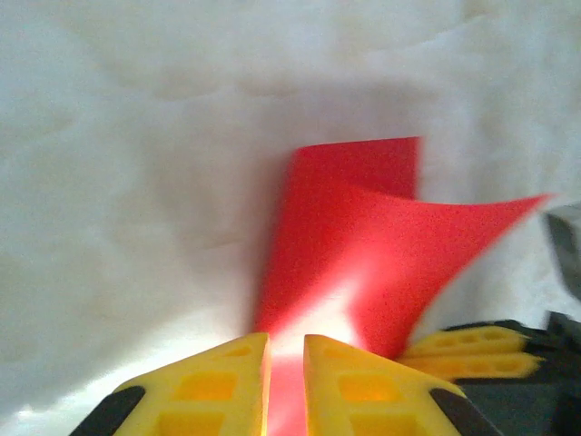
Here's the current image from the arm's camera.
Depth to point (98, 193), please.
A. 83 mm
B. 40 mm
A. 83 mm

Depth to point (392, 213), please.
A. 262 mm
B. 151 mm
B. 151 mm

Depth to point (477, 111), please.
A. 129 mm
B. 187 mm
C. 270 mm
B. 187 mm

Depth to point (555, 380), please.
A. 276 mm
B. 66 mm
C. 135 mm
C. 135 mm

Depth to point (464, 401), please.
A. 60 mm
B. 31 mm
A. 60 mm

